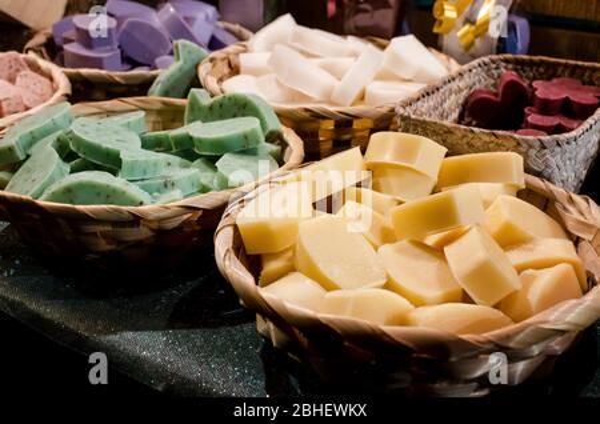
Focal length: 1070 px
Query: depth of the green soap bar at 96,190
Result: 0.869 m.
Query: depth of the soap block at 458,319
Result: 0.745 m.
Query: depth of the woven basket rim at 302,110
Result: 1.006 m.
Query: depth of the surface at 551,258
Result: 0.789 m.
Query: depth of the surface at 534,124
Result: 0.972 m.
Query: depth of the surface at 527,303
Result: 0.761 m.
